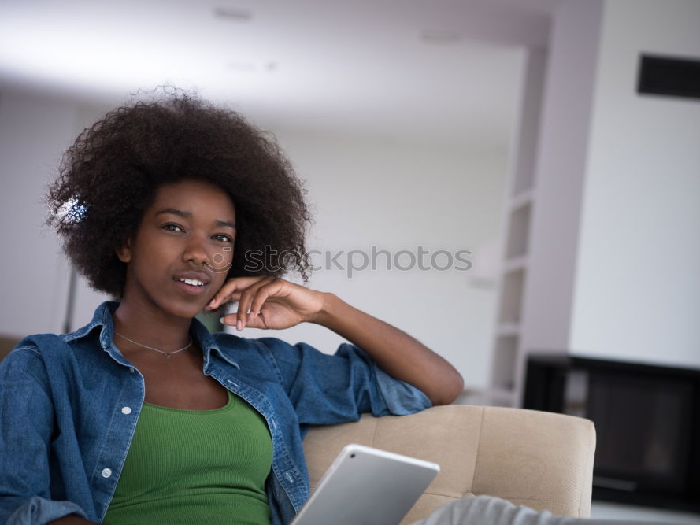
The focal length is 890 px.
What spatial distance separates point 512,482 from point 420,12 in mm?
3727

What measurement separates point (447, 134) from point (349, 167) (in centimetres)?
91

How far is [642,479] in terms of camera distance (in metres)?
3.80

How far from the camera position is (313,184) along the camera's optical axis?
7.67 m

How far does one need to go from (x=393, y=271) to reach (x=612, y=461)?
12.9 feet

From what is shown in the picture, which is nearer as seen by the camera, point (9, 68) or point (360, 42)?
point (360, 42)

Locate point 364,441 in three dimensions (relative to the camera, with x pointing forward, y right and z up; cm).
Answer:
(161, 3, -32)

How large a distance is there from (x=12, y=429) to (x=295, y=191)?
2.71ft

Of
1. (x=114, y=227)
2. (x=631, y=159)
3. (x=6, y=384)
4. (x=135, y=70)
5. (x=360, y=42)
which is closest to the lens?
(x=6, y=384)

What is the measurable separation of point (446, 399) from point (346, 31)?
3858 mm

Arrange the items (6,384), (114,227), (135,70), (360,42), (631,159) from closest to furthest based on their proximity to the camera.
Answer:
(6,384), (114,227), (631,159), (360,42), (135,70)

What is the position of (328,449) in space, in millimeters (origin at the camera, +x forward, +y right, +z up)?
(1628, -39, -341)

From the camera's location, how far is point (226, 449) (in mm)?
1472

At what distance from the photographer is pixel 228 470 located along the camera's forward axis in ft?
4.84

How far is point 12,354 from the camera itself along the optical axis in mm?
1366

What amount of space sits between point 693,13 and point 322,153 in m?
4.17

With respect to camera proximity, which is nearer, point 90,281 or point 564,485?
point 564,485

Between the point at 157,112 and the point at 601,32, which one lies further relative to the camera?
the point at 601,32

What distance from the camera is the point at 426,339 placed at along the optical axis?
7524 millimetres

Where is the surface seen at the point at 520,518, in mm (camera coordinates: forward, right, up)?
(1107, 211, -317)

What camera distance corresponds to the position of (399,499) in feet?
4.30

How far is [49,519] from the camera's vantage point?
1177 millimetres

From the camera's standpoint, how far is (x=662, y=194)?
386cm
